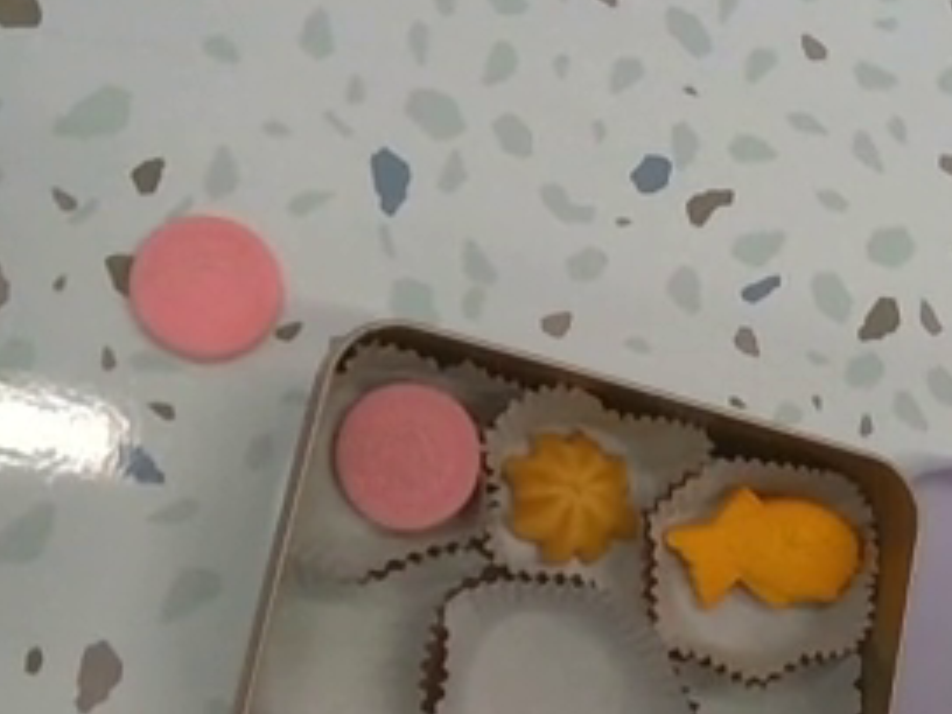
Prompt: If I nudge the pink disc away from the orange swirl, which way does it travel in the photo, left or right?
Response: Left

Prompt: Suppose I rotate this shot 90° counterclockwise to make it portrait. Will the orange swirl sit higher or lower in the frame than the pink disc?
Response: Higher

